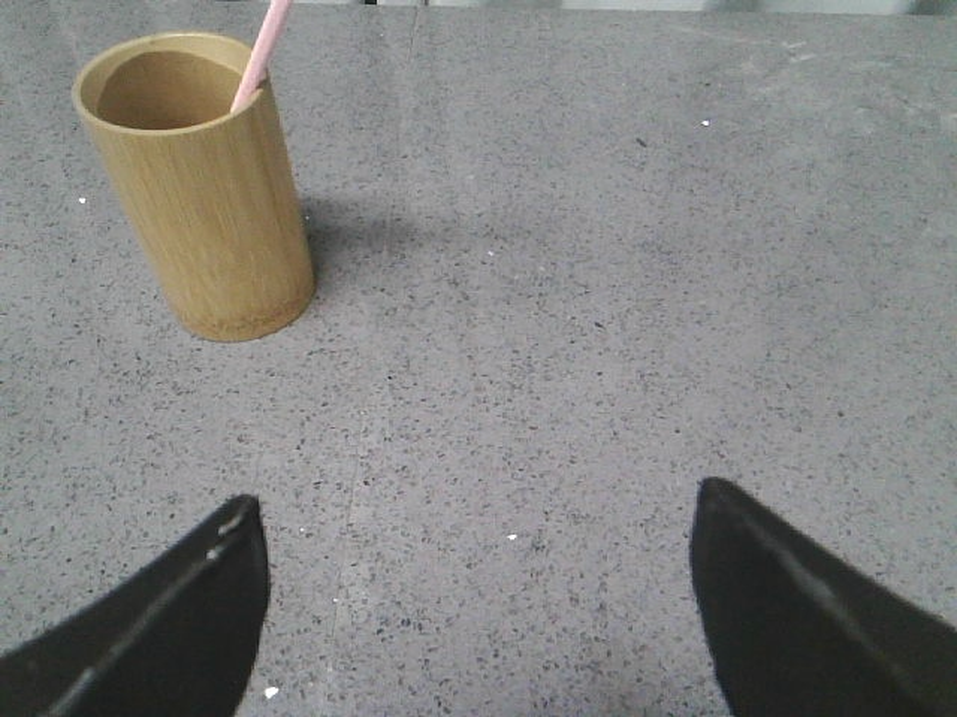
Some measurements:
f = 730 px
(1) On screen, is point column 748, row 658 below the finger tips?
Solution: yes
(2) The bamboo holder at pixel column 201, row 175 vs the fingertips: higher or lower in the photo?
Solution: higher
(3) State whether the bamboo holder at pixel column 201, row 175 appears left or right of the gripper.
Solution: left
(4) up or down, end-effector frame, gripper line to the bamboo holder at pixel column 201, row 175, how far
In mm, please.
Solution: up 29mm
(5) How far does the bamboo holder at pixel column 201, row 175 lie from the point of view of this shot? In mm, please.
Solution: 303mm
